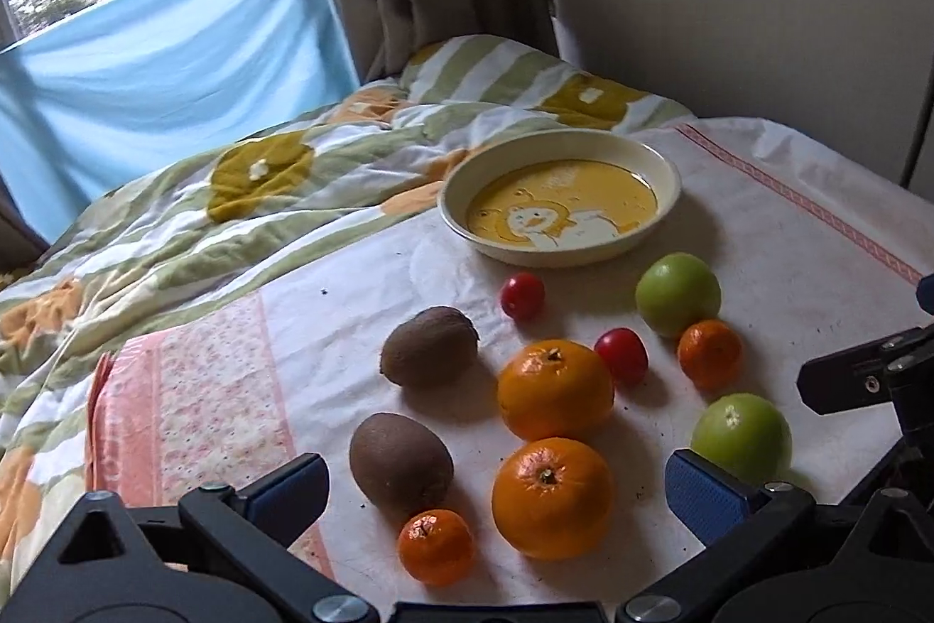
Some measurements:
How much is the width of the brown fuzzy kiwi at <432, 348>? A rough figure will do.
Approx. 2 inches
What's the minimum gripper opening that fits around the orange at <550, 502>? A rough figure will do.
Approx. 2 inches
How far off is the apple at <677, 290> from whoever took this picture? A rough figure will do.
Approx. 12 inches
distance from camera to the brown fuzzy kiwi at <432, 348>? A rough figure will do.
Approx. 12 inches
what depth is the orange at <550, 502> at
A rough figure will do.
Approx. 9 inches
